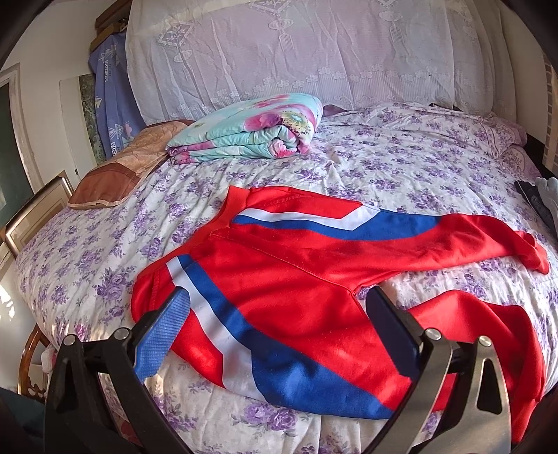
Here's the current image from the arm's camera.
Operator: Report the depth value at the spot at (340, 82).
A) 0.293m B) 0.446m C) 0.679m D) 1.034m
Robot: C
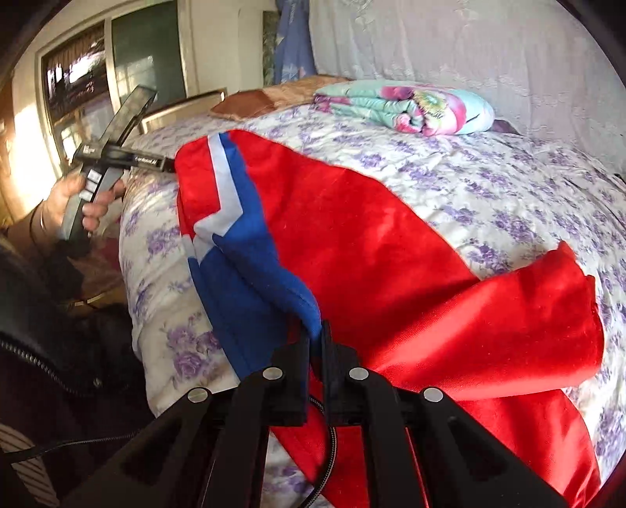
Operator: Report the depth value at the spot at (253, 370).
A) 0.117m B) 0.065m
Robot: A
